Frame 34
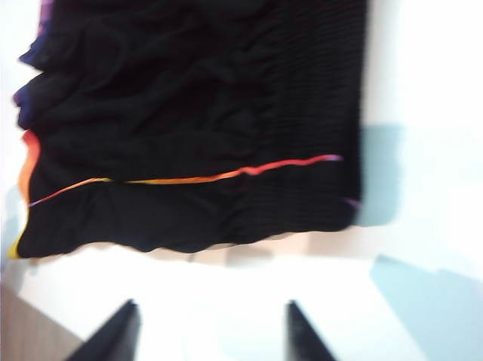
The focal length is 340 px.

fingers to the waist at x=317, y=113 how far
The fingertips are 8.6 centimetres from the waist at x=317, y=113.

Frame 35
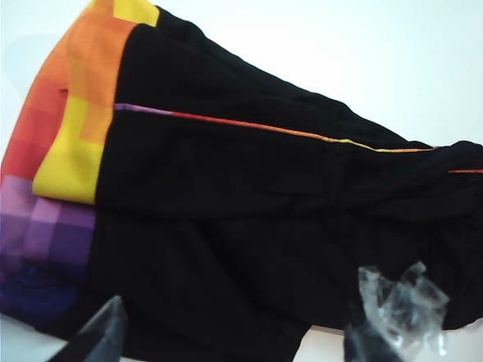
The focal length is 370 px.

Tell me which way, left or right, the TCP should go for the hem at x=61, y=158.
It's left for the hem at x=61, y=158.

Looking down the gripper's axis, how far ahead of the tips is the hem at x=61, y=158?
Roughly 11.3 centimetres.

